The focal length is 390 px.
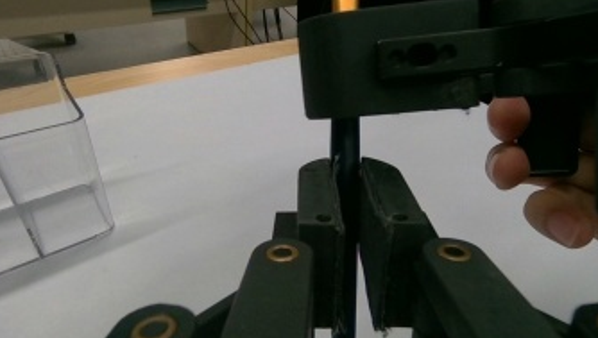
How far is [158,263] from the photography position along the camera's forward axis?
240mm

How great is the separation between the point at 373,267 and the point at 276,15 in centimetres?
189.7

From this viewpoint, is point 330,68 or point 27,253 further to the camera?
point 27,253

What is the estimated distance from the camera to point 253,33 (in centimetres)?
169.4

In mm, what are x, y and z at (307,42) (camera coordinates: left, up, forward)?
(-2, 26, 79)

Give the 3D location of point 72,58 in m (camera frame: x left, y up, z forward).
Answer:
(1.042, 0.511, 1.799)

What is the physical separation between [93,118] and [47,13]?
113.0 cm

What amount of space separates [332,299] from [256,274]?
0.068 feet

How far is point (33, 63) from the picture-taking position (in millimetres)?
224

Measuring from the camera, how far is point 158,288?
0.742 ft

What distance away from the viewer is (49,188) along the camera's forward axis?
213 millimetres

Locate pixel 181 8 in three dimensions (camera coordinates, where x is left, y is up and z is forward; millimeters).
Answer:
(439, 604, 1462)

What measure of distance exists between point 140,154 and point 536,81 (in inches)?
12.03

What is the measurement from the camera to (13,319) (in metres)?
0.204

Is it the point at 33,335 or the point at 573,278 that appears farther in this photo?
the point at 573,278

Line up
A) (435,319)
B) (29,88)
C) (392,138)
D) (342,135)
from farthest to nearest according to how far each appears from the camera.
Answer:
(392,138) → (29,88) → (342,135) → (435,319)

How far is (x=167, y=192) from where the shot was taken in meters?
0.290

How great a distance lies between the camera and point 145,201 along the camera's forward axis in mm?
282

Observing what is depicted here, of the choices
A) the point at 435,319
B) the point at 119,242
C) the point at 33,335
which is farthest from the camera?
the point at 119,242

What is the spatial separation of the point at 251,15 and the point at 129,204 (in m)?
1.540

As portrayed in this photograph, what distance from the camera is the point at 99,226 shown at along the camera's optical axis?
0.249 meters

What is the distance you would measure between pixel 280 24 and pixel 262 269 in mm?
1921

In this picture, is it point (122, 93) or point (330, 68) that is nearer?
point (330, 68)
